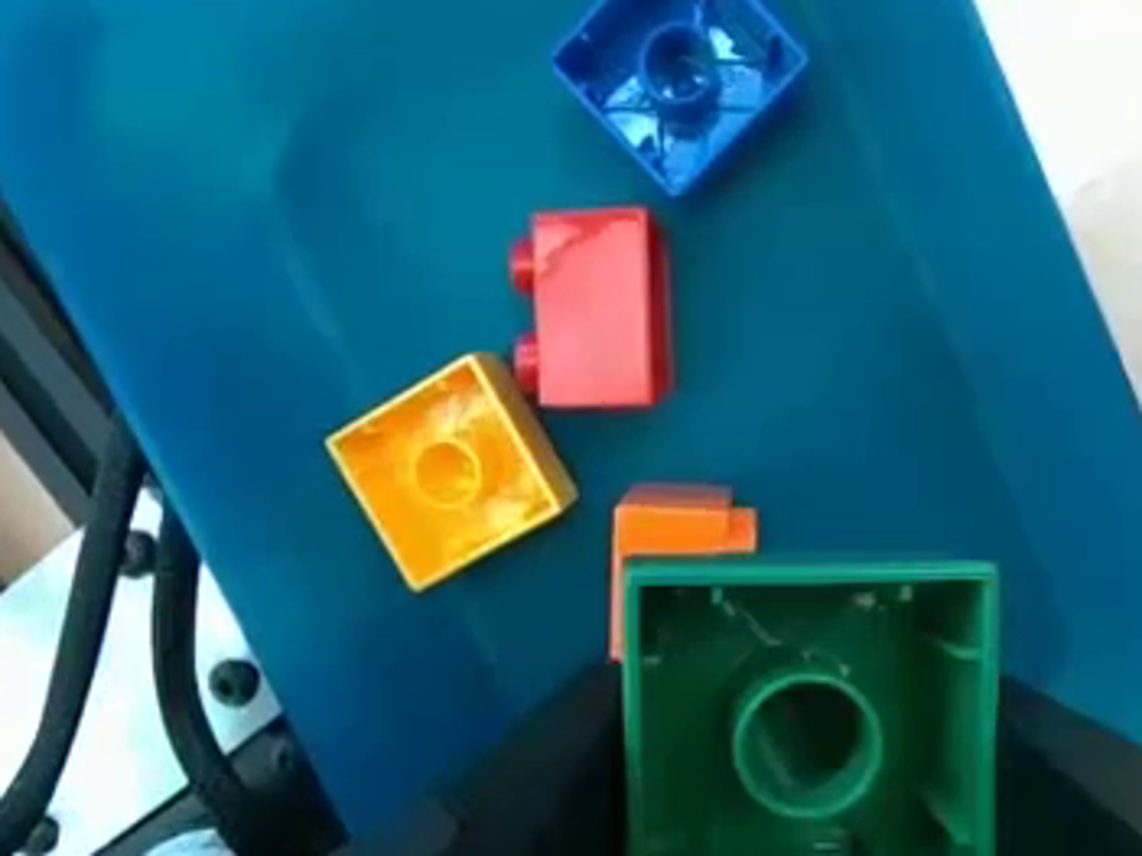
(1) For my lab report, what is the width of the orange block located at (x=450, y=467)?
[A] 3 cm
[B] 6 cm
[C] 1 cm
[D] 2 cm
Solution: [A] 3 cm
(2) What's nearer the camera in this picture, the blue tray located at (x=278, y=118) or the green block located at (x=805, y=665)?
[A] the green block
[B] the blue tray
Solution: [A] the green block
